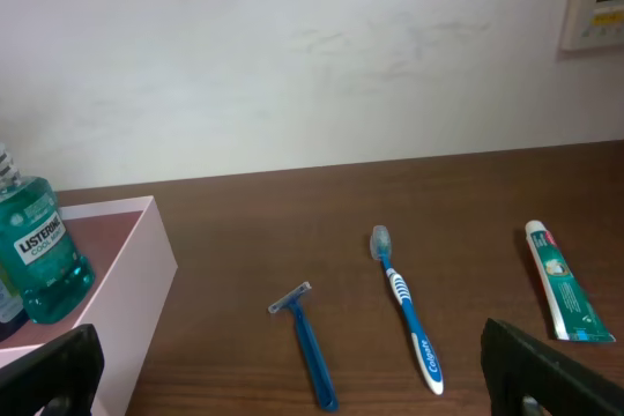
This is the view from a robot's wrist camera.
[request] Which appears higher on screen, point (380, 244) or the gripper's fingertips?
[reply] Point (380, 244)
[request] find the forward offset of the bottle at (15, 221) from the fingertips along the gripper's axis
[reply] About 216 millimetres
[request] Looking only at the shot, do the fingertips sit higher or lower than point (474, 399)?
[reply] Higher
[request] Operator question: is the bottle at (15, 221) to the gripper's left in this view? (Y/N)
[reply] Y
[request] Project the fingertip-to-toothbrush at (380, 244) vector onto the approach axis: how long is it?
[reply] About 263 millimetres
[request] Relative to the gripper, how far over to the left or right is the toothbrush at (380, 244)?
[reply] Right by 101 millimetres
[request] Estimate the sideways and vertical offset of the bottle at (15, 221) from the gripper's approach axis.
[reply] Left by 233 millimetres, then down by 75 millimetres
